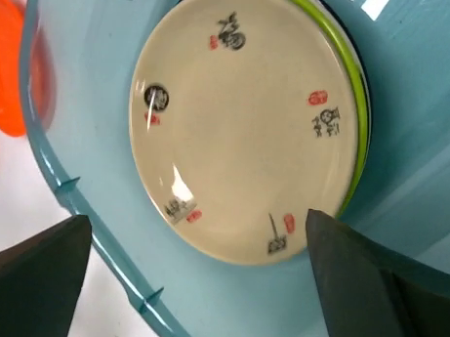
From the tips of the fingers, how far forward along the approach axis is the marked cream plate at (243, 119)?
[A] 81 millimetres
[B] 38 millimetres
Answer:
[A]
Camera view: the marked cream plate at (243, 119) left or right of the gripper?
[A] right
[B] left
Answer:
[A]
